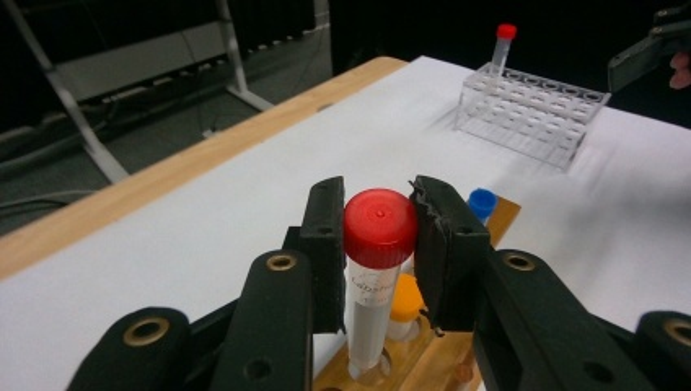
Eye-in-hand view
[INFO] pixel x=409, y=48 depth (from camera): 1443mm
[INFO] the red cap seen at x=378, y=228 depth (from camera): 88mm
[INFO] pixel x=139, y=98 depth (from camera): 1947mm
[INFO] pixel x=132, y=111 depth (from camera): 1838mm
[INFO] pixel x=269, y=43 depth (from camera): 2448mm
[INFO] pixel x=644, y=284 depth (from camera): 308mm
